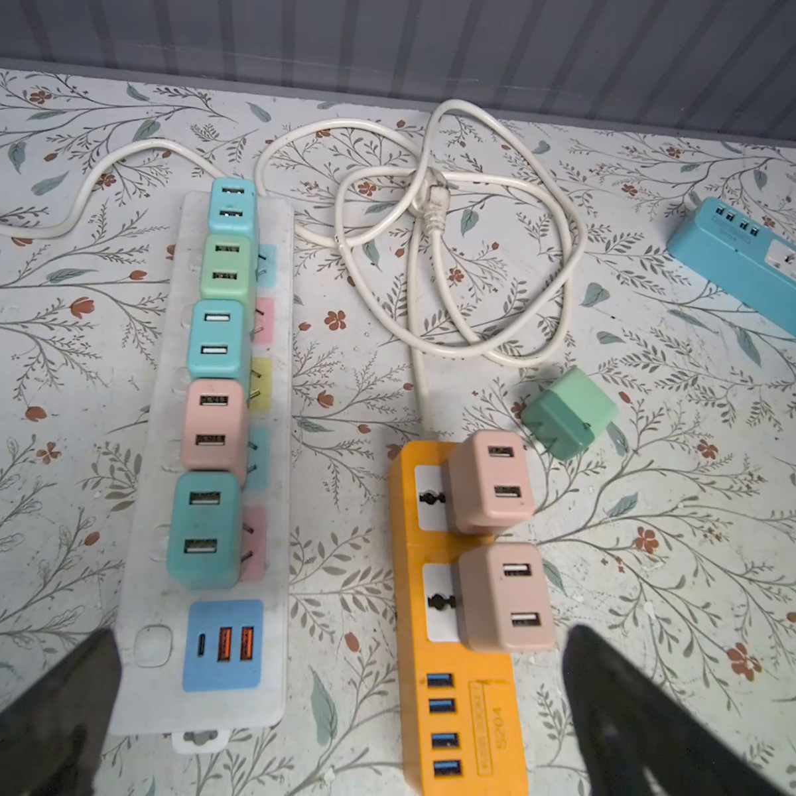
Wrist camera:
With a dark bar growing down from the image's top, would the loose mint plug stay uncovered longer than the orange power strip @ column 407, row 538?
No
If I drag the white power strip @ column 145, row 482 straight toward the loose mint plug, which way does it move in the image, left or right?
Right
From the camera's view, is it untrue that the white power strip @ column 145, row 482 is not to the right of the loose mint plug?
No
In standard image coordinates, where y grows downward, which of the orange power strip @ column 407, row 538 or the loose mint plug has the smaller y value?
The loose mint plug
